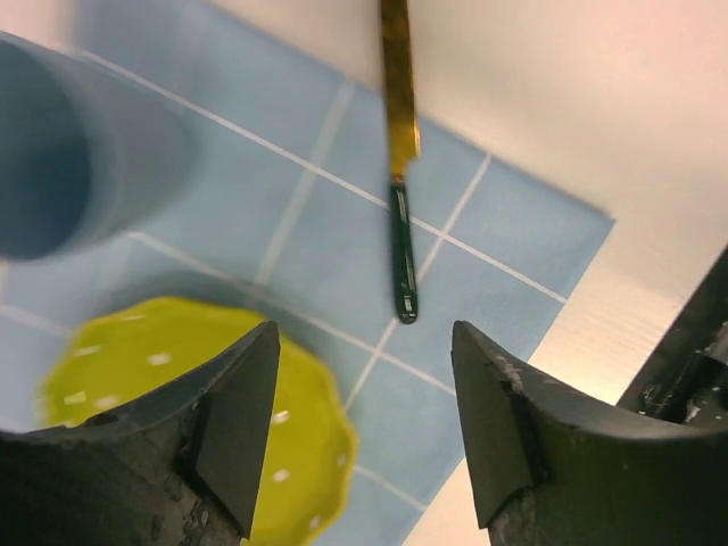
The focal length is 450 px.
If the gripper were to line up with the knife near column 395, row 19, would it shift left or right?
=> Right, as far as I can tell.
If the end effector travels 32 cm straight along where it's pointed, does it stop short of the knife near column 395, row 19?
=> No.
